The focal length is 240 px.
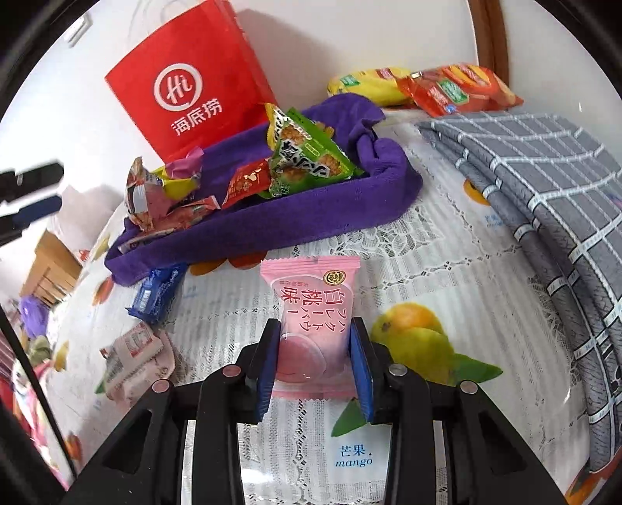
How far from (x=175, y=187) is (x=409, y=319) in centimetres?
28.2

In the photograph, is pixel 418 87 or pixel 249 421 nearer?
pixel 249 421

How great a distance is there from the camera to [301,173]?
7.23 inches

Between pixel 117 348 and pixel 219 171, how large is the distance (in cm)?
26.1

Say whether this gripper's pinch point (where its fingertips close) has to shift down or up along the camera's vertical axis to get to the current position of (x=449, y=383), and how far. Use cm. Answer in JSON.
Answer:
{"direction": "down", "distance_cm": 2.1}

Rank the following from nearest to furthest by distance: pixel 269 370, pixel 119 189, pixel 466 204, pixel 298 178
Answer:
pixel 269 370, pixel 466 204, pixel 298 178, pixel 119 189

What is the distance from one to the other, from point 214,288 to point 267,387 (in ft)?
0.393

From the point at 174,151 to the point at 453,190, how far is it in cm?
42.8

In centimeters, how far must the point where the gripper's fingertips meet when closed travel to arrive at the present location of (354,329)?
3.1

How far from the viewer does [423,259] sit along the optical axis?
0.450 ft

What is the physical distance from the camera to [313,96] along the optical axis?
1.272ft

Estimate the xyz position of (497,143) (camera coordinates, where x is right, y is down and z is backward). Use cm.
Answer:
(15.2, -10.0, -13.8)

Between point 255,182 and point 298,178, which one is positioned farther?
point 255,182

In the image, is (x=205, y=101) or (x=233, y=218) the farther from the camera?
(x=205, y=101)

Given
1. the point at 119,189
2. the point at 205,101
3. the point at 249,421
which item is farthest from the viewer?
the point at 119,189

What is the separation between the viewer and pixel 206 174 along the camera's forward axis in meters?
0.310

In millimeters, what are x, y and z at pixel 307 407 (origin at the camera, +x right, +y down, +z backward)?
(-4, 72, -105)

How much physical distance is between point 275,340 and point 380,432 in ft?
0.215

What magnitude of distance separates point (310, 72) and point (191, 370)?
49.0 cm

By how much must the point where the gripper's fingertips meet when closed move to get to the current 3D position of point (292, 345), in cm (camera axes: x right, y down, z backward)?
(-1.1, 0.0, 2.7)

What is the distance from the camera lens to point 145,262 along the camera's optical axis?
0.637 ft

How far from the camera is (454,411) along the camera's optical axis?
0.059 metres

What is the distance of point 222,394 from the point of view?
0.063m

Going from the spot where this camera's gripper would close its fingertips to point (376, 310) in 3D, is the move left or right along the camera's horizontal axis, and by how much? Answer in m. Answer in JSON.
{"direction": "right", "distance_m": 0.032}

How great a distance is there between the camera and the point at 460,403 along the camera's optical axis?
0.057 m

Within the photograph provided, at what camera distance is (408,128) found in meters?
0.242

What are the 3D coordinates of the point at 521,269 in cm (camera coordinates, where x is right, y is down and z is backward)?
(12.8, 0.3, -10.8)
